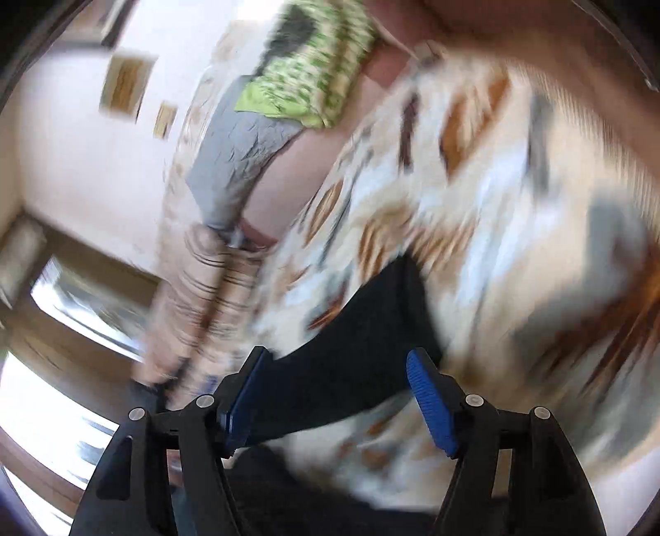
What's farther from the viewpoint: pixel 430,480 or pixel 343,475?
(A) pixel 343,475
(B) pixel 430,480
A
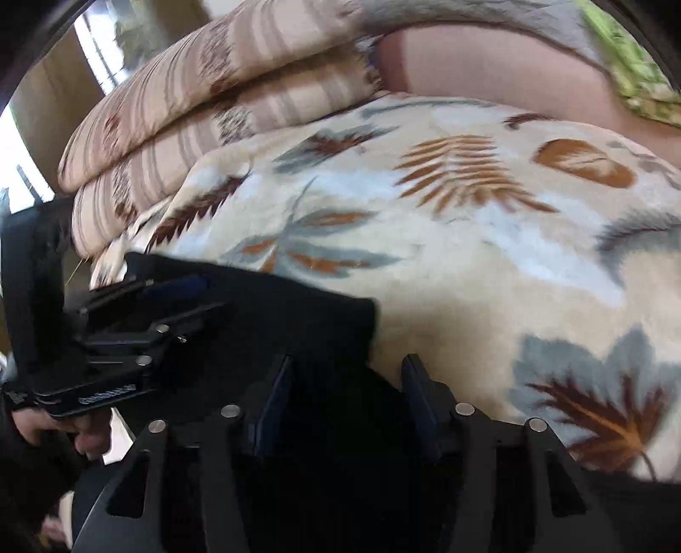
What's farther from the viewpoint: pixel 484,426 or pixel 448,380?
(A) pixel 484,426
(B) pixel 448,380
B
